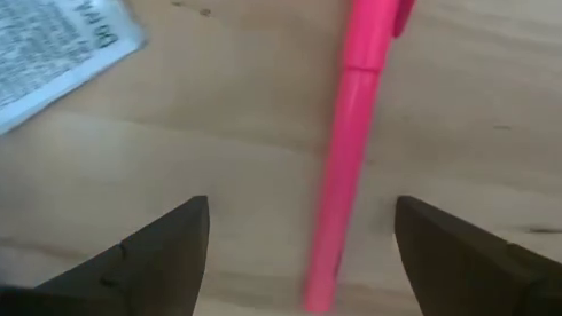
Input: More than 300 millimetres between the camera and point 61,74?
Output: no
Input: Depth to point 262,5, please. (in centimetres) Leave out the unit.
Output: 10.3
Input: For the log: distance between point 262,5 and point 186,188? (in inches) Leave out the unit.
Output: 2.4
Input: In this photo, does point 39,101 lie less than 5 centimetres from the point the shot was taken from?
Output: no
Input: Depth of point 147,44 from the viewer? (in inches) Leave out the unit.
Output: 4.2
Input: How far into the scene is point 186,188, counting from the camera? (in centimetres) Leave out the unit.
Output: 11.8
